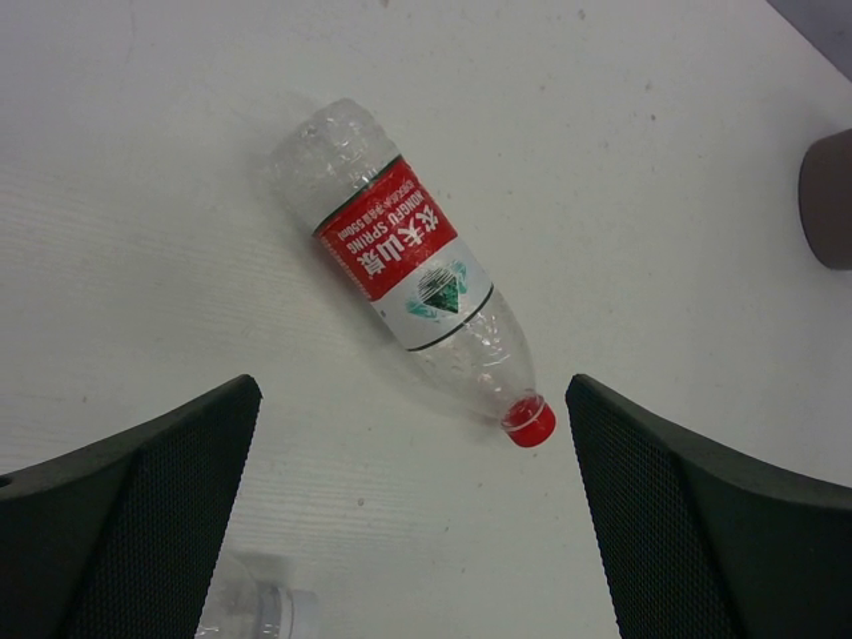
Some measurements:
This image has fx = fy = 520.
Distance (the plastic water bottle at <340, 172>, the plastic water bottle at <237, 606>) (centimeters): 21.1
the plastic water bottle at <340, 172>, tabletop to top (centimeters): 6.1
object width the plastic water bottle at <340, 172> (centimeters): 5.9
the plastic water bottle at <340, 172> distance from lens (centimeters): 24.8
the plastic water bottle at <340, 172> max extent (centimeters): 22.5
